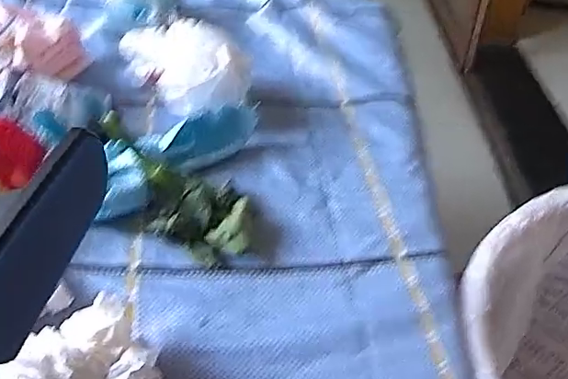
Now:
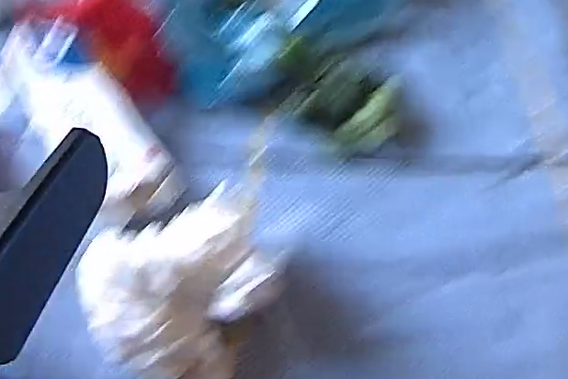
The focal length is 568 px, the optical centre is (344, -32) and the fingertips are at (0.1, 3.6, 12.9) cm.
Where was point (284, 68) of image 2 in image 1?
[154, 188]
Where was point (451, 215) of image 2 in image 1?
[306, 309]
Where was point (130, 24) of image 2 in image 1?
[22, 149]
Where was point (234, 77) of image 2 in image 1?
[112, 197]
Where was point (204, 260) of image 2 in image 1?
[93, 352]
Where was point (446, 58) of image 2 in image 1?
[296, 174]
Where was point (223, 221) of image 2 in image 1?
[108, 320]
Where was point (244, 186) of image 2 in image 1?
[121, 294]
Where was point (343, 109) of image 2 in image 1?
[204, 224]
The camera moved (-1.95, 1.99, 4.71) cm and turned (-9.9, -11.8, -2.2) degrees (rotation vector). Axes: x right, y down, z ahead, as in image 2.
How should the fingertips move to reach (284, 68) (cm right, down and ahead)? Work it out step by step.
Same point in image 1: (154, 188)
Lens distortion: too large to triangulate
Depth ≈ 28.5 cm
Right of the camera = (x − centre x) × depth ÷ focal length = (284 − 344) × 28.5 ÷ 568 = -3.0 cm
Down from the camera = (y − centre y) × depth ÷ focal length = (68 − (-32)) × 28.5 ÷ 568 = 5.0 cm
From the fingertips = (right, down, depth) − fingertips = (-3.0, 5.0, 28.5) − (0.1, 3.6, 12.9) = (-3.1, 1.4, 15.6) cm
If I closed now, would that point be between the fingertips? no
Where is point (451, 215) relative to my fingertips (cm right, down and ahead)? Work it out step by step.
Same point in image 1: (306, 309)
Lens distortion: too large to triangulate
Depth ≈ 23.9 cm
Right of the camera ≈ 4.9 cm
Down from the camera ≈ 11.3 cm
From the fingertips = (right, down, depth) − fingertips = (4.9, 11.3, 23.9) − (0.1, 3.6, 12.9) = (4.8, 7.7, 11.0) cm
If I closed now, would that point be between the fingertips? no
